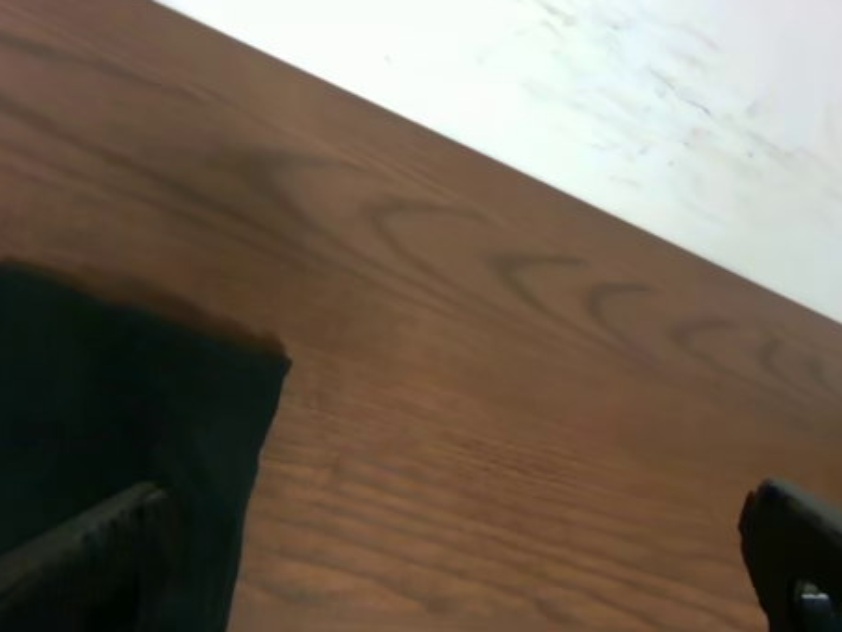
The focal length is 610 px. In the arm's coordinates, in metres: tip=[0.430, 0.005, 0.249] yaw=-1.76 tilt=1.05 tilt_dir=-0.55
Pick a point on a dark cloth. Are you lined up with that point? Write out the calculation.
Dark cloth: at (60, 401)
Going straight down, the gripper lands at: (175, 576)
Offset right in the image ≈ -0.069 m
Offset up in the image ≈ 0.068 m
Image right, in the arm's axes = (cos(yaw), sin(yaw)) = (cos(-1.76), sin(-1.76)) = (-0.188, -0.982)
Image up, in the arm's axes = (-sin(yaw), cos(yaw)) = (0.982, -0.188)
Move = offset right × image right + offset up × image up = -0.069 × (-0.188, -0.982) + 0.068 × (0.982, -0.188) = (0.080, 0.055) m
Goal = tip + move = (0.430, 0.005) + (0.080, 0.055) = (0.510, 0.060) m
Distance to move = √(0.080² + 0.055²) = 0.097 m
Lined up (within 0.02 m)? 0.097 ≥ 0.02, so no
